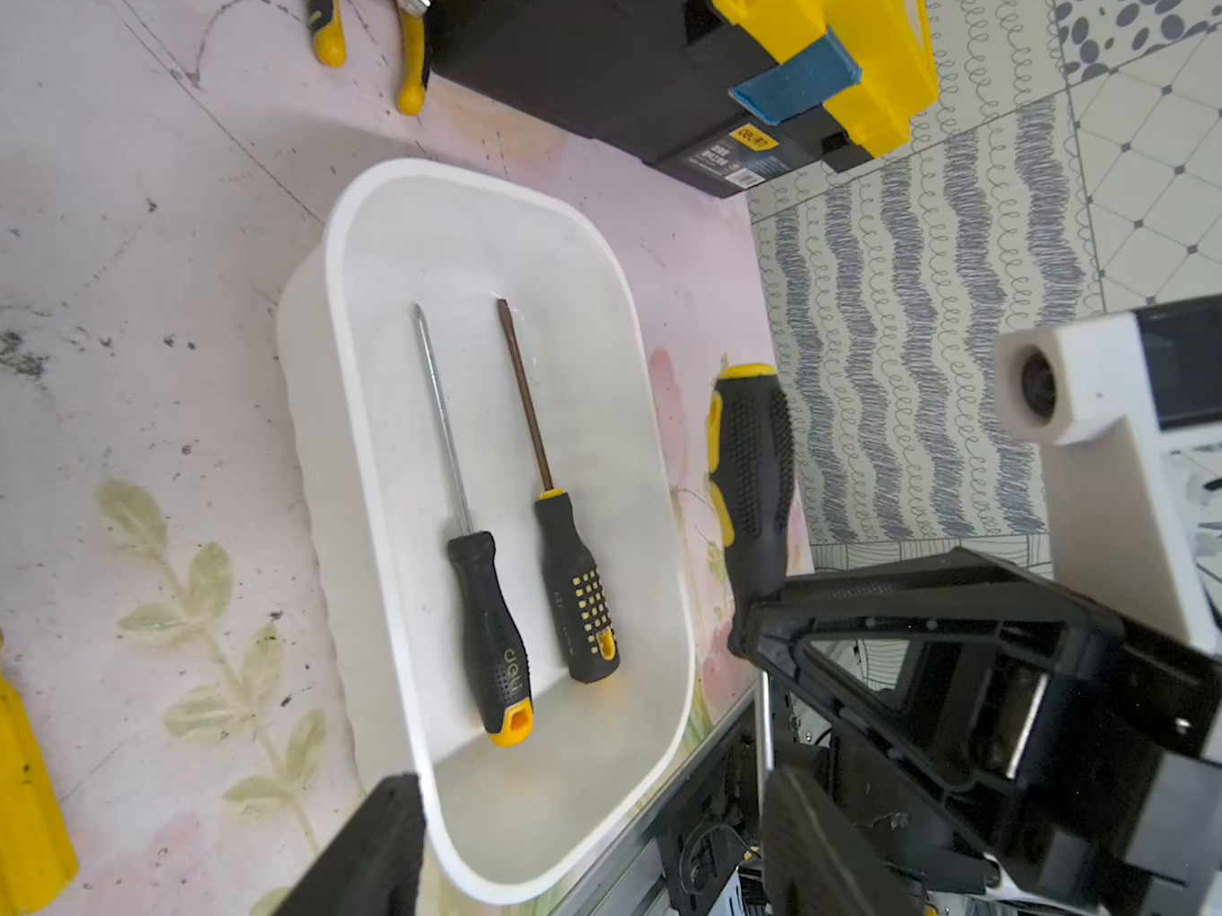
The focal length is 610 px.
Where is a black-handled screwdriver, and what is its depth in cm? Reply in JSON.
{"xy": [571, 570], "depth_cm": 31.0}
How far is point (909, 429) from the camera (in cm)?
63.6
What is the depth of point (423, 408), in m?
0.28
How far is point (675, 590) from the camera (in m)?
0.31
